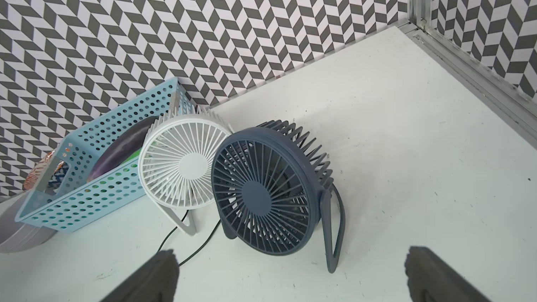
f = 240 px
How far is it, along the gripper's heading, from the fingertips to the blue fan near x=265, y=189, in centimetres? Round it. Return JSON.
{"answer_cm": 12}

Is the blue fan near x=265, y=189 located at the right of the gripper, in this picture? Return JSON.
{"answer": false}

